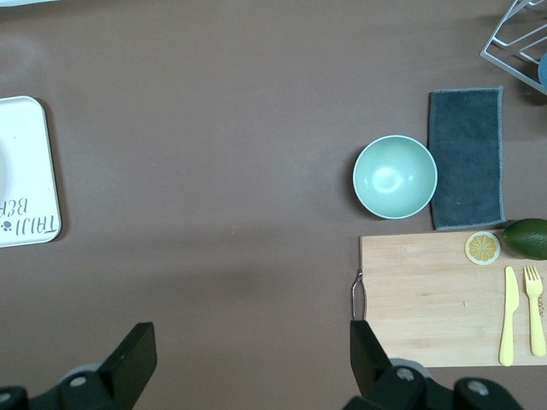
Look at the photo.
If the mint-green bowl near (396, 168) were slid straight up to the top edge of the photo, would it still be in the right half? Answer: yes
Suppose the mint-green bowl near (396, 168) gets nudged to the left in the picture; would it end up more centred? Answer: yes
